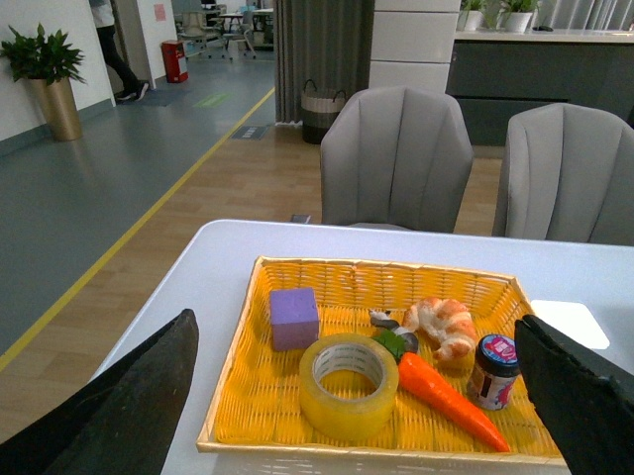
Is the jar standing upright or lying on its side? Standing upright
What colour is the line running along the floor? The line on the floor is yellow.
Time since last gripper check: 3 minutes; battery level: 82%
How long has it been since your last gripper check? 3 minutes
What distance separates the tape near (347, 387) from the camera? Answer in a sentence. Its depth is about 47.7 centimetres.
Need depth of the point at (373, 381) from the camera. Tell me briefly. Depth: 46.9 centimetres.
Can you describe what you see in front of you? A basket on a white table holds a purple block, a roll of tape, a toy carrot, a croissant and a jar, with grey chairs and an office area behind.
